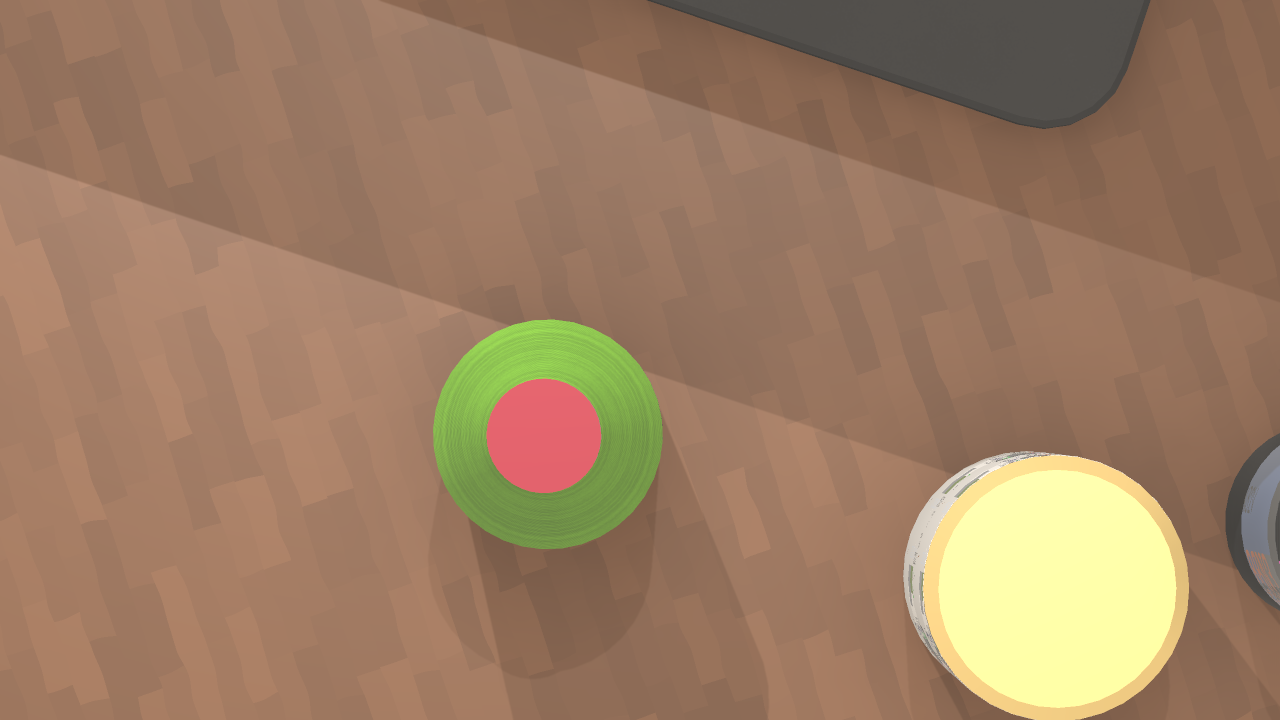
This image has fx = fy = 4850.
Question: I'd like to know the distance between the can near <1047, 584> and the bottle near <547, 434>.
Answer: 0.16 metres

Question: The can near <1047, 584>: less than 3.1 metres from camera?
Answer: yes

Question: quick q: the spot at pixel <223, 129> under 0.7 metres from the cam?
Answer: no

Question: How far into the scene is the bottle near <547, 434>, counting from the camera?
Answer: 1.27 metres

Question: Depth of the spot at pixel <1077, 590> from the viewer?
Answer: 1.35 metres

